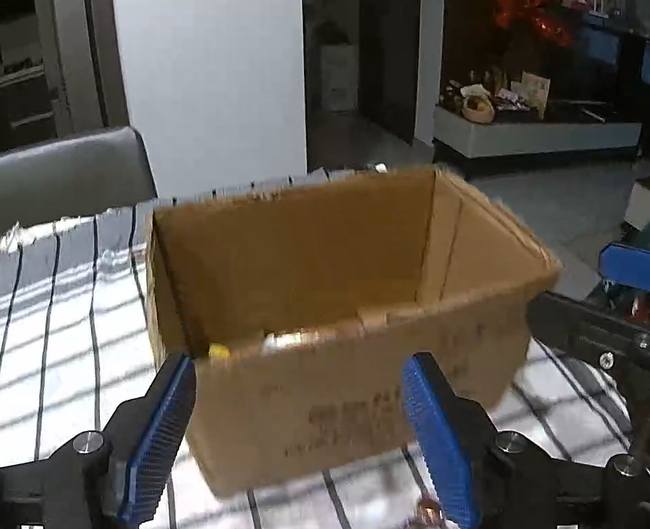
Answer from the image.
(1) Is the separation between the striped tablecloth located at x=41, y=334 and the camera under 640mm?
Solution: Yes.
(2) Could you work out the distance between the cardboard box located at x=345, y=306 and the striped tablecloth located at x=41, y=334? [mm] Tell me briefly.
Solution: Roughly 325mm.
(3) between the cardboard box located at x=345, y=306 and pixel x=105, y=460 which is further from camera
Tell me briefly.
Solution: The cardboard box located at x=345, y=306 is the more distant one.
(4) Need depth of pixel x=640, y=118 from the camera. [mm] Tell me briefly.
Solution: That's 2659mm.
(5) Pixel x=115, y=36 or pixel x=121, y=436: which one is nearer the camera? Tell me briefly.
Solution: Going with pixel x=121, y=436.
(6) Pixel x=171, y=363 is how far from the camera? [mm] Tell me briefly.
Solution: Depth: 111mm.
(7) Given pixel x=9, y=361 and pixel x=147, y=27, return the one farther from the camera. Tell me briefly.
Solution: Pixel x=147, y=27 sits farther back.
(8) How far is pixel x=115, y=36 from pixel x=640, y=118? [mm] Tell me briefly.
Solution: It's about 3692mm.
